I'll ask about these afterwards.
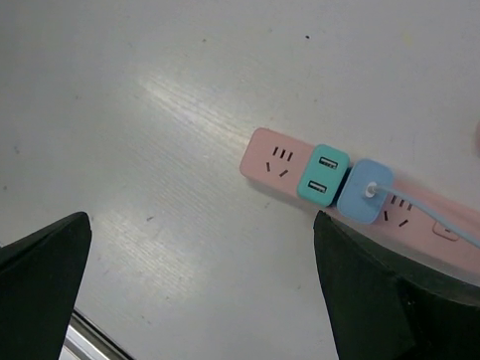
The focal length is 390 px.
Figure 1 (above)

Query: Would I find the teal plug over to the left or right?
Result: right
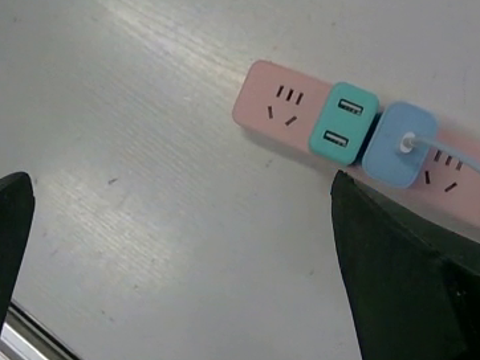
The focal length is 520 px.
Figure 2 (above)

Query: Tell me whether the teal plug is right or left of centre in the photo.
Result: right
